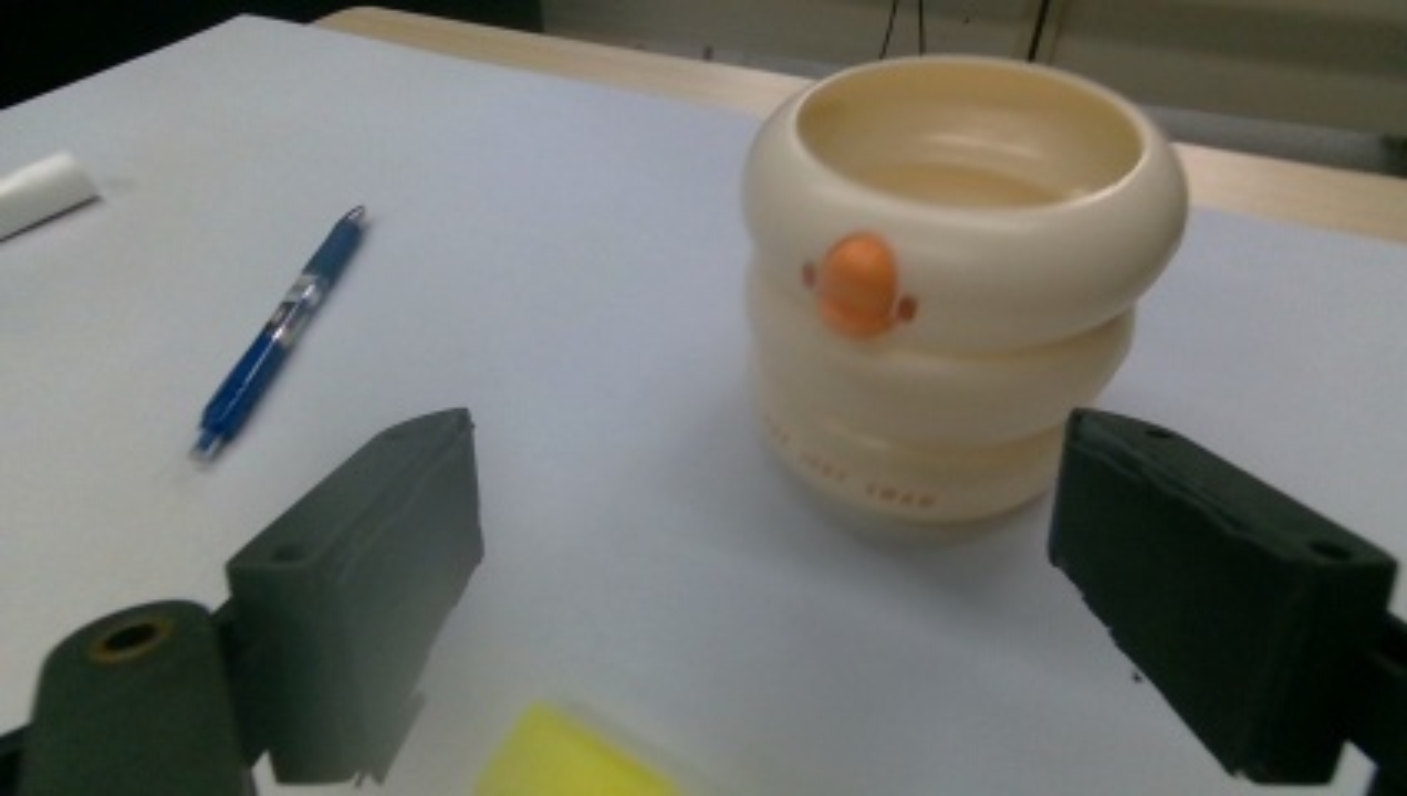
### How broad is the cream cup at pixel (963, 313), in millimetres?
89 millimetres

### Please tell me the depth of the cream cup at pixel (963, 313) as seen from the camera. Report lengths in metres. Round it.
0.15 metres

